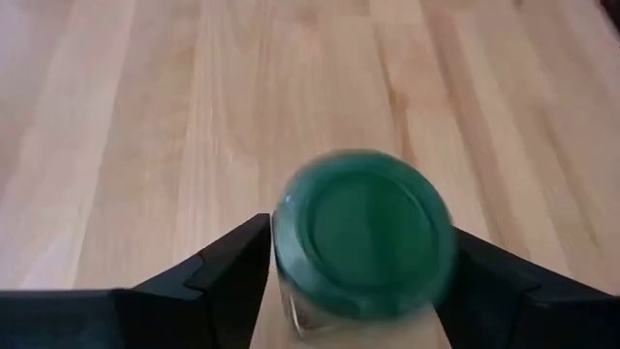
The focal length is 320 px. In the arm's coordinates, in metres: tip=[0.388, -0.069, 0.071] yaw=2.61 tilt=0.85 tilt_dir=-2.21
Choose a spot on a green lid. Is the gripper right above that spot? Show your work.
Green lid: at (363, 241)
Spot straight below the gripper: (341, 232)
Gap right in the picture ≈ -0.003 m
Gap up in the picture ≈ -0.015 m
Picture right, in the arm's axes = (cos(yaw), sin(yaw)) = (cos(2.61), sin(2.61)) = (-0.862, 0.507)
Picture up, in the arm's axes = (-sin(yaw), cos(yaw)) = (-0.507, -0.862)
Move = gap right × picture right + gap up × picture up = -0.003 × (-0.862, 0.507) + (-0.015) × (-0.507, -0.862) = (0.010, 0.011) m
New position = tip + move = (0.388, -0.069) + (0.010, 0.011) = (0.398, -0.058) m
Distance to move = √(0.010² + 0.011²) = 0.015 m
Lined up (within 0.02 m)? 0.015 < 0.02, so yes
